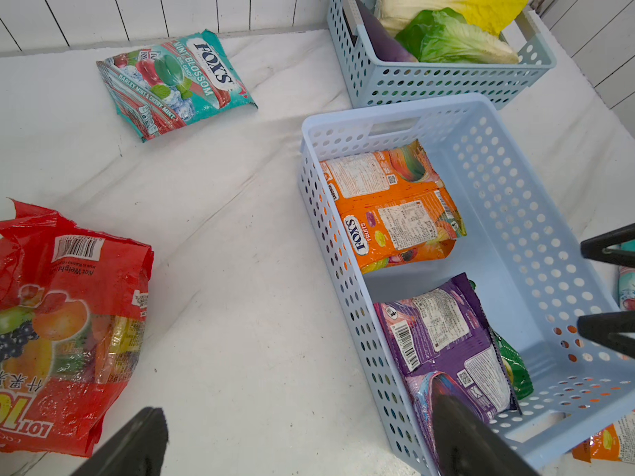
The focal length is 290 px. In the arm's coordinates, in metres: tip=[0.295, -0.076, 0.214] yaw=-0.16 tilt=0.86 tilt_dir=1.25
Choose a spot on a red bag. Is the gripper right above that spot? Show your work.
Red bag: at (26, 326)
Going straight down, the gripper lands at: (246, 390)
Gap right in the image ≈ -0.165 m
Gap up in the image ≈ 0.045 m
Image right, in the arm's axes = (cos(yaw), sin(yaw)) = (cos(-0.16), sin(-0.16)) = (0.987, -0.159)
Image up, in the arm's axes = (-sin(yaw), cos(yaw)) = (0.159, 0.987)
Move = gap right × image right + gap up × image up = -0.165 × (0.987, -0.159) + 0.045 × (0.159, 0.987) = (-0.156, 0.071) m
New position = tip + move = (0.295, -0.076) + (-0.156, 0.071) = (0.139, -0.005) m
Length of the move = √((-0.156)² + 0.071²) = 0.171 m
Lined up (within 0.02 m)? 0.171 ≥ 0.02, so no
